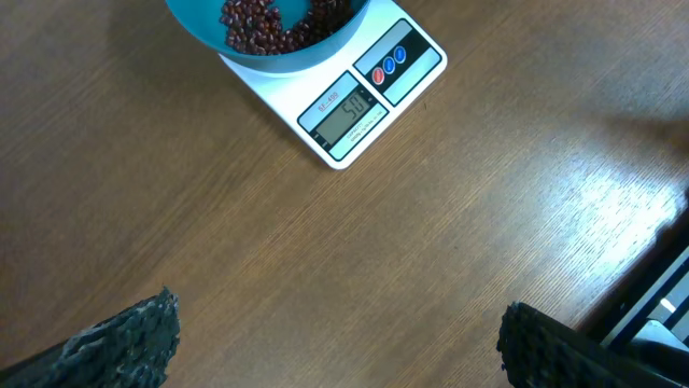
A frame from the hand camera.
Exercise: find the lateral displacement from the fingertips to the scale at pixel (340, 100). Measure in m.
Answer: Left 0.004m.
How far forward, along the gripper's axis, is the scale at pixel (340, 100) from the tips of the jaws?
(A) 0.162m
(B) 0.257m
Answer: B
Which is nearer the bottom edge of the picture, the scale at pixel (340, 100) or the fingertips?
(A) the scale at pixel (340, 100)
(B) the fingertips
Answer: B
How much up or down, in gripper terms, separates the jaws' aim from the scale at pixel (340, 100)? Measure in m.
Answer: Up 0.008m.
